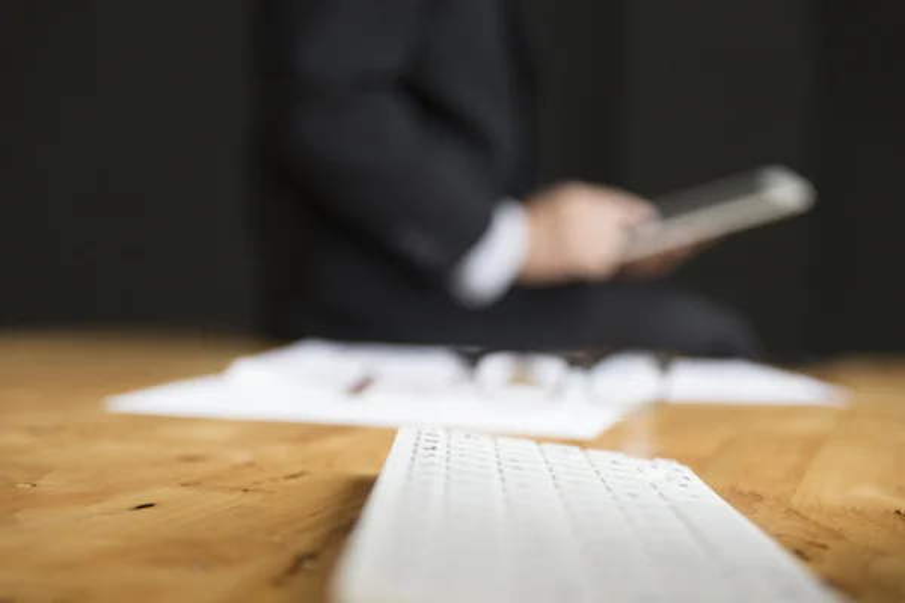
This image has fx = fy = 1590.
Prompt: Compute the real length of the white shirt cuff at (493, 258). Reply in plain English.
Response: Estimated 0.11 m.

